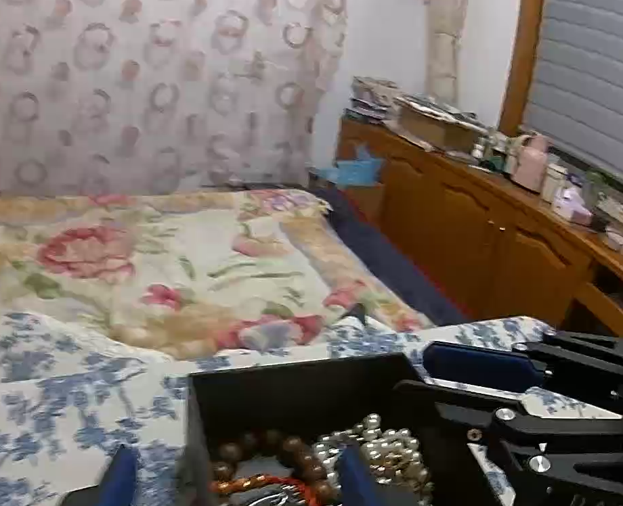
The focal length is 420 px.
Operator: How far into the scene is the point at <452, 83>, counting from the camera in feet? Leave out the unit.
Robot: 6.6
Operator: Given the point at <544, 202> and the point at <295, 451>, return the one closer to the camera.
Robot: point at <295, 451>
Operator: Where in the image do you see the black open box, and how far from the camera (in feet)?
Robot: <294, 384>, 0.7 ft
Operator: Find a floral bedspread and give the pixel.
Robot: <139, 272>
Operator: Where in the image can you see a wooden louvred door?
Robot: Wooden louvred door not found.
